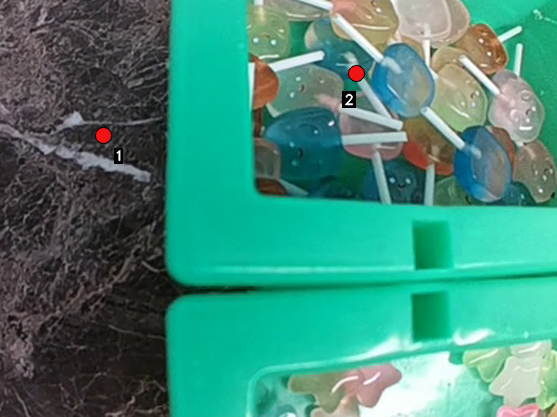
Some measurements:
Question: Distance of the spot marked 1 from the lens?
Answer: The spot marked 1 sits 19.0 centimetres from the camera.

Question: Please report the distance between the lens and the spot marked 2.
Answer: Relative to the camera, the spot marked 2 sits at a depth of 14.5 centimetres.

